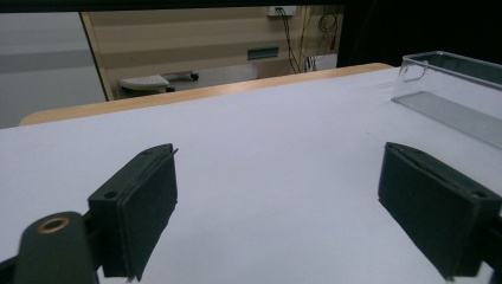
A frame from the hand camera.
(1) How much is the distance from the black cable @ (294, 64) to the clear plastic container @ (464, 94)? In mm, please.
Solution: 1446 millimetres
